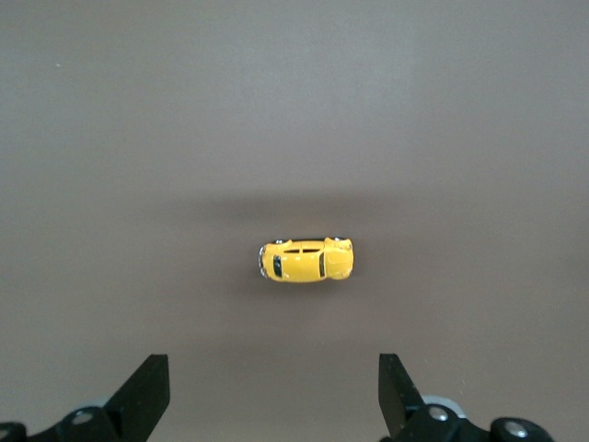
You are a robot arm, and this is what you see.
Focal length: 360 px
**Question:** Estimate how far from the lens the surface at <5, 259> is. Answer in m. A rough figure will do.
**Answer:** 0.44 m

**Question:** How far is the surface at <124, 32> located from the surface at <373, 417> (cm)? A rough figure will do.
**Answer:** 56 cm

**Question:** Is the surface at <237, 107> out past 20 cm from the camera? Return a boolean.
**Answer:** True

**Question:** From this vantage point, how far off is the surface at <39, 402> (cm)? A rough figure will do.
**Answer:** 49 cm

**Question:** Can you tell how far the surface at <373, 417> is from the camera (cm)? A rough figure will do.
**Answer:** 48 cm

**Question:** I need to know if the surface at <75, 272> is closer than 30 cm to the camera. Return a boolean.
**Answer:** False

